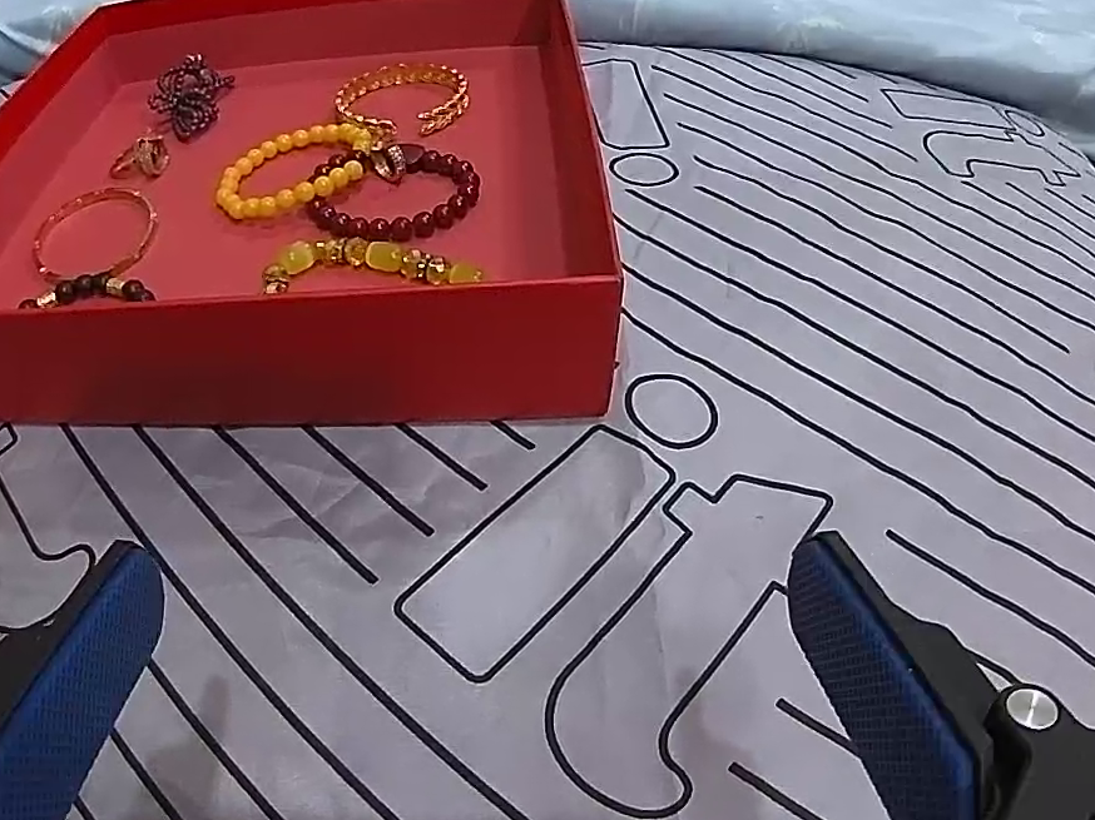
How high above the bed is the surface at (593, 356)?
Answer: Its height is 27mm.
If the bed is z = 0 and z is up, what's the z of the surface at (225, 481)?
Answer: It's 0mm up.
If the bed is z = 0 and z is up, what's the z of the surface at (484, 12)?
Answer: It's 20mm up.
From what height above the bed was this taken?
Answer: It's 168mm up.
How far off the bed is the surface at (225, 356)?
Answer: Its height is 32mm.
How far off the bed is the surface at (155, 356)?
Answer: Its height is 33mm.
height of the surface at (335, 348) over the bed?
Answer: It's 33mm up.
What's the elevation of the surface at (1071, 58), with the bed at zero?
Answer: It's 23mm up.
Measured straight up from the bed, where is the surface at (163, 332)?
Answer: Its height is 41mm.
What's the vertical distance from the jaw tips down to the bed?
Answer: The tips are 50mm up.
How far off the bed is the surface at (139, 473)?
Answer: Its height is 0mm.
